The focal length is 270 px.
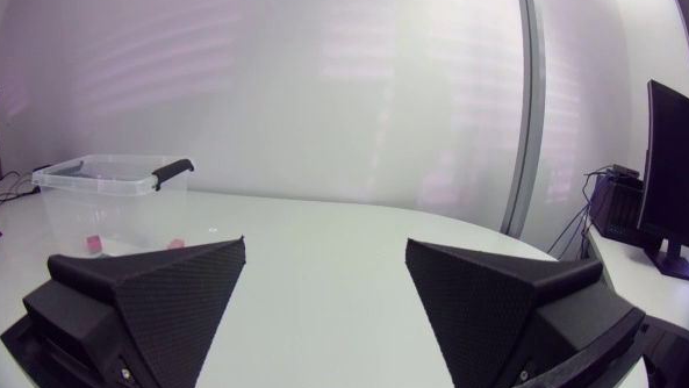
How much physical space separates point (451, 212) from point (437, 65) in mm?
494

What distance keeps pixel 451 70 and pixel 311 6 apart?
0.482 m

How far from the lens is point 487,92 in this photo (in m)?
0.761

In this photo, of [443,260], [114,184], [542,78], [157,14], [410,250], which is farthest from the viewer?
[157,14]

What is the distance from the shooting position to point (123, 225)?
9.96 inches

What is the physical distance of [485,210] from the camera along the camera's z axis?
0.887 m

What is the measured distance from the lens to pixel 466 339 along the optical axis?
0.062 metres

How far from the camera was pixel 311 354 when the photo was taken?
0.863 ft

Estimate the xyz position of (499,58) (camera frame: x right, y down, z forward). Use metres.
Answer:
(0.556, -0.464, 0.727)

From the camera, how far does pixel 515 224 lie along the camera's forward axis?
630 millimetres

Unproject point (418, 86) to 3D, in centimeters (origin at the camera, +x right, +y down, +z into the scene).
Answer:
(23.3, -32.7, 74.6)

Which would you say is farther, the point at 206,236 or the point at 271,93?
the point at 271,93

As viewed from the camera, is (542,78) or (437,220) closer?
(542,78)

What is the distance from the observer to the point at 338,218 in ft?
2.230

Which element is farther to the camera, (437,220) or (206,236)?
(437,220)

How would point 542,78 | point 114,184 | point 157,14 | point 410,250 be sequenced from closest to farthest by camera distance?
point 410,250, point 114,184, point 542,78, point 157,14

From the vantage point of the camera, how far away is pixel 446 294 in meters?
0.075

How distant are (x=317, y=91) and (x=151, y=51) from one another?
0.623 m

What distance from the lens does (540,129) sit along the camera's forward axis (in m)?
0.544

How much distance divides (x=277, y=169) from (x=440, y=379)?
704mm

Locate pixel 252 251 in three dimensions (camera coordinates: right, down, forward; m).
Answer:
(-0.173, 0.111, 0.474)

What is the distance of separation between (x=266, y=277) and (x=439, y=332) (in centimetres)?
37.1

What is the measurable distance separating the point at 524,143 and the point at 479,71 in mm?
315
